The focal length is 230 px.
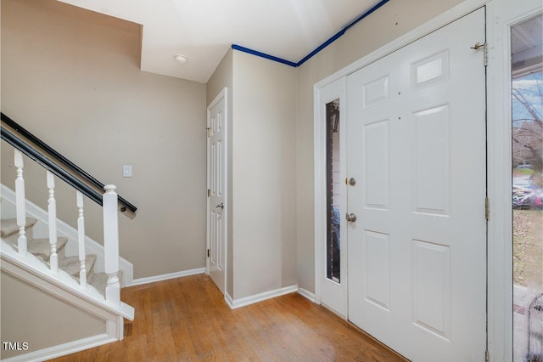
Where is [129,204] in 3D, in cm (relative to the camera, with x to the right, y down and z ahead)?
(-152, 25, 251)

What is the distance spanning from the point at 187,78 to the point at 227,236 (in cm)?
196

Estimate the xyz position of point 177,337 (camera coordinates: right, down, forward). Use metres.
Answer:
(-0.69, 1.15, 1.72)

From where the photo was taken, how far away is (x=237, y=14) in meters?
1.74

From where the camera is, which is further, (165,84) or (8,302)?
(165,84)

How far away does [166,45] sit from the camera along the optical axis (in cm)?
214

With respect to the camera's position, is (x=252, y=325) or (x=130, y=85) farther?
(x=130, y=85)

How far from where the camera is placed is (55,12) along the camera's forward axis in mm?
2314

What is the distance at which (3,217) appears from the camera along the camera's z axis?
205 cm

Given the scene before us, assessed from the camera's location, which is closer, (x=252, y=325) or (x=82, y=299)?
(x=82, y=299)

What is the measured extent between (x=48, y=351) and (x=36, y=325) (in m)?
0.19

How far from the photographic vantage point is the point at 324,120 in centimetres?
214

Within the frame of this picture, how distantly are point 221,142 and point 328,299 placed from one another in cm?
182

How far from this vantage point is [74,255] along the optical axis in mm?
2264

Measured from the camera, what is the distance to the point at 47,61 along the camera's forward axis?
227 cm

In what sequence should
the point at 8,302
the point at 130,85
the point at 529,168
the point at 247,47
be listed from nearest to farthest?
the point at 529,168
the point at 8,302
the point at 247,47
the point at 130,85

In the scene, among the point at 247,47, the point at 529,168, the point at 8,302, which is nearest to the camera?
the point at 529,168

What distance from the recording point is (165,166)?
276 cm

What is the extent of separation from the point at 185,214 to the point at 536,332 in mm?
2891

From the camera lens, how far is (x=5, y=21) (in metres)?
2.15

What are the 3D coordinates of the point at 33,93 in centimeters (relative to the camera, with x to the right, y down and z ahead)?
(-225, -82, 222)

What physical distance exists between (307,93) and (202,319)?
225 centimetres

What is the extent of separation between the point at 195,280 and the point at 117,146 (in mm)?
1721
